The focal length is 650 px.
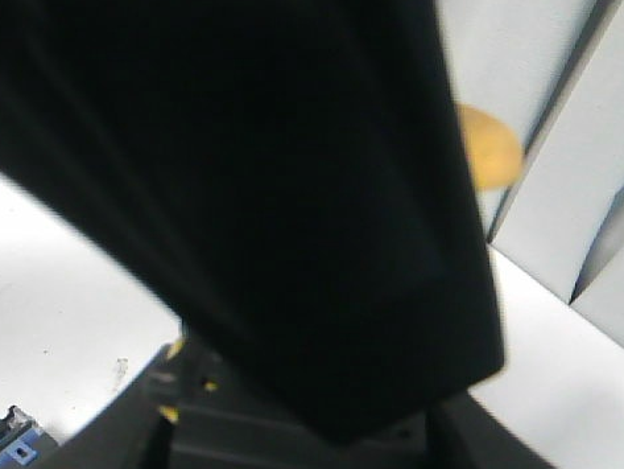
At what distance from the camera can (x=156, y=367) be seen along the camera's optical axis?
3.85 inches

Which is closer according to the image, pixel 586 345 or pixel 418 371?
pixel 418 371

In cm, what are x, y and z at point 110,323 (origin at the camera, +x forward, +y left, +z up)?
(42.0, 13.1, -5.8)

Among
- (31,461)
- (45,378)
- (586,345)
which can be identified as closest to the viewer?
(31,461)

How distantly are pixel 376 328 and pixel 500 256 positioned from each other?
0.501m

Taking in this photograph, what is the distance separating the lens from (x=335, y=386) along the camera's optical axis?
2.59 inches

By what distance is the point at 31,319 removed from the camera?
41.0cm

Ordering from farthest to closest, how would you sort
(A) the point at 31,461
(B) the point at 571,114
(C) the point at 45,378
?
(B) the point at 571,114
(C) the point at 45,378
(A) the point at 31,461

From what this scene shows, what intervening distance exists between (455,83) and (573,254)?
0.151 metres

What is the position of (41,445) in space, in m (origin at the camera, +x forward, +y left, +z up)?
(0.316, 0.132, -0.103)

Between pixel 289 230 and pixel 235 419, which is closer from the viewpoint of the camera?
pixel 289 230

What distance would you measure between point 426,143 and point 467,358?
2.5cm

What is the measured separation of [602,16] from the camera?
39.8 cm

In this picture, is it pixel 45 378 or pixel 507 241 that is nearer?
pixel 45 378

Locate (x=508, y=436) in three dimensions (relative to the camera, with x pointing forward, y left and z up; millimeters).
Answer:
(85, -25, -26)

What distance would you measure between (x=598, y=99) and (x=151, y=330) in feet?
1.033

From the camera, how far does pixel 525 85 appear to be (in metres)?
0.444

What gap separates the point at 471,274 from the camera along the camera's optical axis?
5.9 centimetres

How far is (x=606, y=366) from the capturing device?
48.1 cm

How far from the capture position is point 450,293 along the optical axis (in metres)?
0.060

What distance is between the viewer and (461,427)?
3.38 inches

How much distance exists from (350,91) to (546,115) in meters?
0.446
